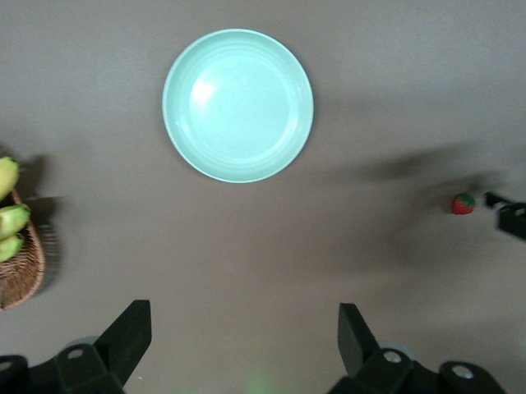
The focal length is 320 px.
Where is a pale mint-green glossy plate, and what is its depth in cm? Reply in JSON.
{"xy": [238, 106], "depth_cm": 44.3}
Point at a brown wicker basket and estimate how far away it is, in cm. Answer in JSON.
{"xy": [22, 271], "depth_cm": 49.5}
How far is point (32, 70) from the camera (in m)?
0.415
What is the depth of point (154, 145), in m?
0.457
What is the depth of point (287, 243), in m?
0.521
